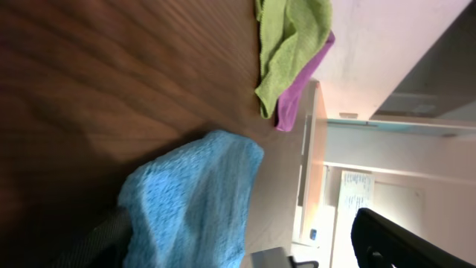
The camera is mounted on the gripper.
To center the lime-green cloth near 294,19 on the gripper's axis, what sideways and vertical motion is required? Use mm.
Answer:
96 millimeters right and 67 millimeters up, roughly.
With respect to the gripper, is the purple cloth near 288,100 located on the left or on the right?
Answer:
Pretty sure it's right.
Would a 70 millimeters advance of the TCP along its approach vector fall short of the blue cloth near 181,179?
Answer:
no
What's the along-axis gap between the gripper tips and the purple cloth near 288,100? Use mm.
Answer:
Estimated 393 millimeters.
Tool tip moves 700 millimeters along its heading. Still short of the lime-green cloth near 294,19 afterwards?
Answer:
no
Find the left/right offset of the blue cloth near 181,179 relative to the tips of the gripper. Use mm.
Answer:
That's 33 millimeters left.
